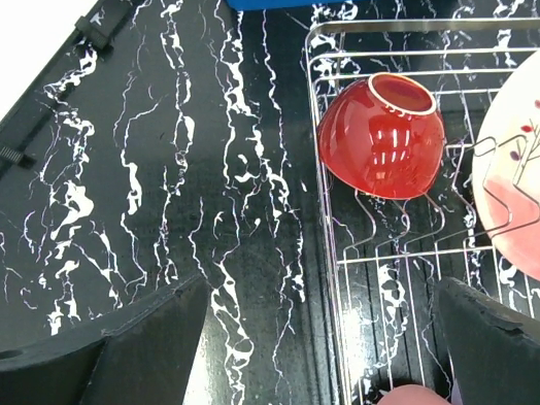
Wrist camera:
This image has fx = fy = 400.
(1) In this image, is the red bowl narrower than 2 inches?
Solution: No
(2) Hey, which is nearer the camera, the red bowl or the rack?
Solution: The red bowl
